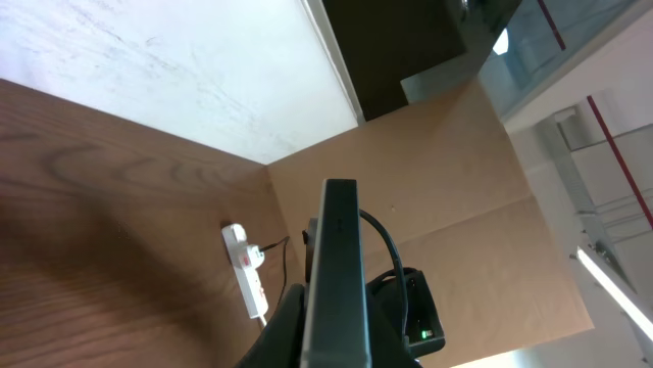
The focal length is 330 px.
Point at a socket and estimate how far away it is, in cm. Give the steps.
Location: (248, 271)
Edges: (235, 223), (266, 312)
Size in pixels = √((266 - 235)² + (312 - 223)²) = 94 px
Actual size ≈ 20.9 cm
Distance = focal length × actual size / size in pixels = 330 × 20.9 / 94 = 73.4 cm
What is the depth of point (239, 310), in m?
0.68
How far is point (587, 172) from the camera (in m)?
2.54
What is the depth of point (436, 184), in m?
1.04
